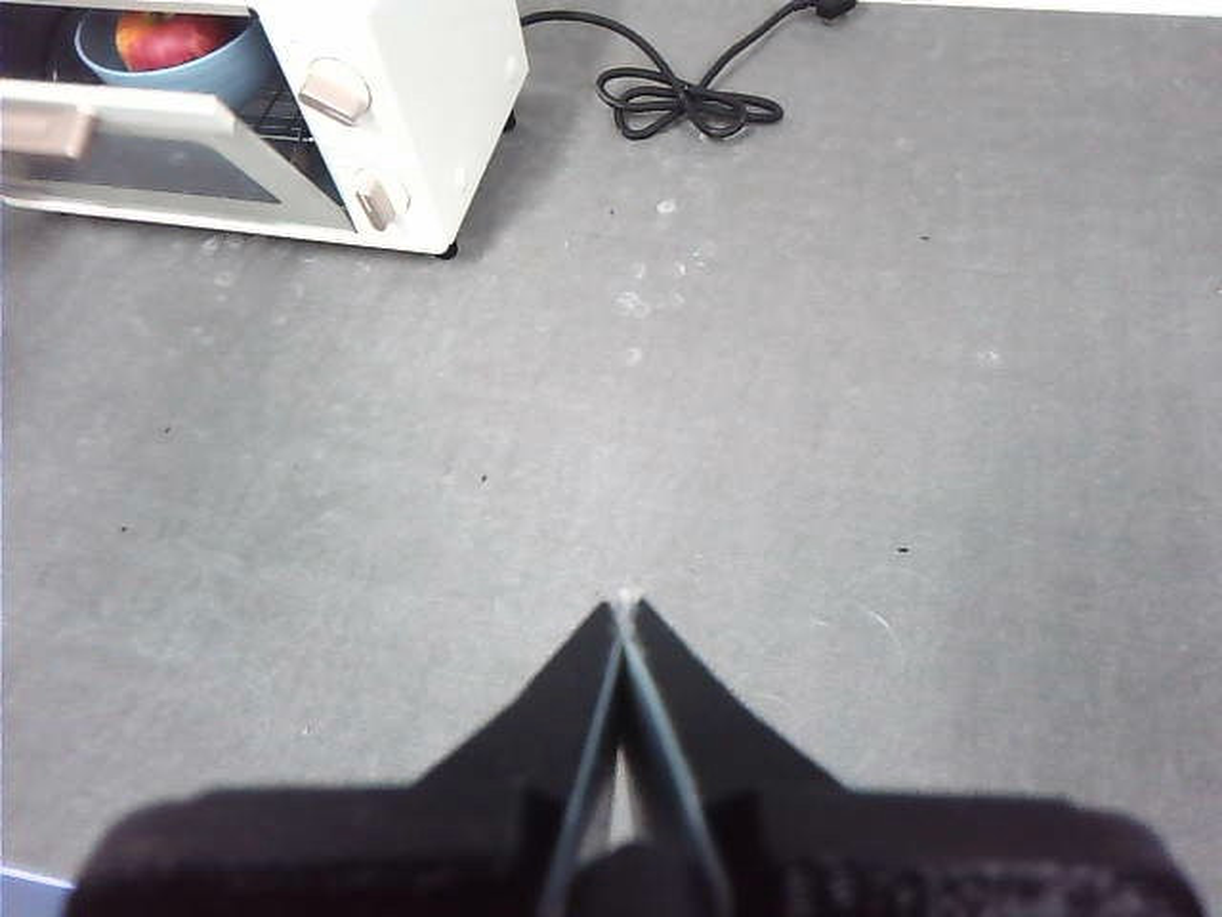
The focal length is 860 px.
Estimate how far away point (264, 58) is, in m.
0.525
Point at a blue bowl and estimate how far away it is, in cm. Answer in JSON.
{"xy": [239, 67], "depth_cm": 51.6}
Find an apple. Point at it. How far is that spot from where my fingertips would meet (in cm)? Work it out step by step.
Where the fingertips would meet: at (625, 622), depth ~ 13.4 cm
Apple: at (149, 39), depth ~ 51.6 cm
Ahead = object depth - fingertip depth = 51.6 - 13.4 = 38.2 cm
Right of the fingertips ~ -28.5 cm
Down from the fingertips ~ -27.5 cm
Distance = sqrt(ahead**2 + right**2 + down**2) = sqrt(38.2**2 + (-28.5)**2 + (-27.5)**2) = 55.0 cm
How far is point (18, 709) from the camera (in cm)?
46.5
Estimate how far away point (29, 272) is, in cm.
64.3
